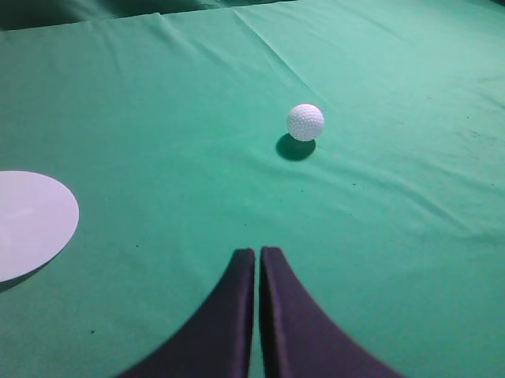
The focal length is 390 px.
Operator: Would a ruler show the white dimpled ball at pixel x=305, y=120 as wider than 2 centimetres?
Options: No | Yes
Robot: Yes
